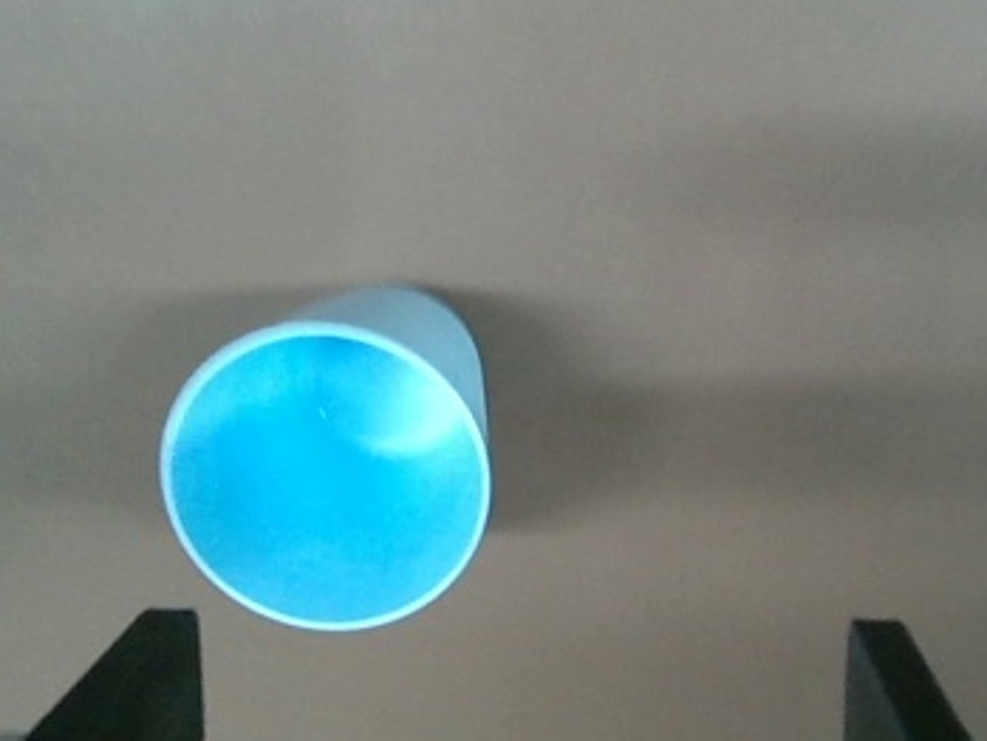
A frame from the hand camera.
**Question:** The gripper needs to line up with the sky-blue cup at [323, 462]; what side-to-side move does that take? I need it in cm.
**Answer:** Left: 7.1 cm

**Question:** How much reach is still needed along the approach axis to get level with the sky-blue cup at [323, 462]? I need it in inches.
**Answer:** 6.4 in

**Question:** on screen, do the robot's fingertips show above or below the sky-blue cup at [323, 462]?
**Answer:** Below

